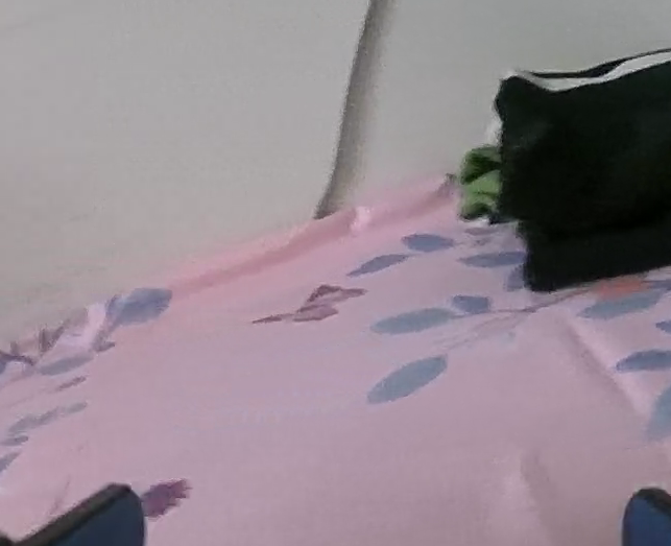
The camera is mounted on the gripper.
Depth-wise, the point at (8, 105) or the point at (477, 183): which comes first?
point at (477, 183)

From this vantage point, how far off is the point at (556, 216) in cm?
37.6

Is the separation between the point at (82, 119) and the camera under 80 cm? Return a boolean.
True

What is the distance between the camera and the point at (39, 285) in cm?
56.9

